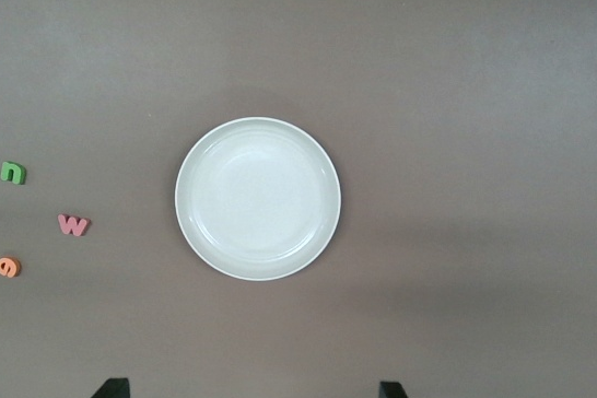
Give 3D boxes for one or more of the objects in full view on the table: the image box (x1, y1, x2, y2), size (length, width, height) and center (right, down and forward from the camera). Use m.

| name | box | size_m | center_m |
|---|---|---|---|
| white plate | [175, 117, 341, 281] | [0.194, 0.194, 0.020] | [-0.049, 0.002, 0.522] |

